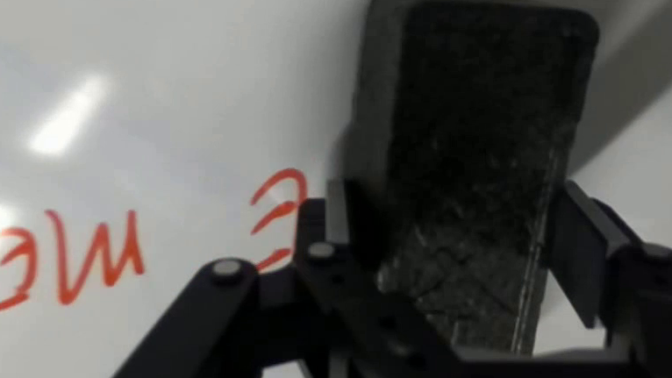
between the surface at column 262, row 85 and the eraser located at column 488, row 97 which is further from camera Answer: The surface at column 262, row 85
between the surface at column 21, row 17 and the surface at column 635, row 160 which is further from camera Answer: The surface at column 635, row 160
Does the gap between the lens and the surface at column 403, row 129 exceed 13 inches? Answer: No
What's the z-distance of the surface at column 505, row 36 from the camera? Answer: 5.5 inches
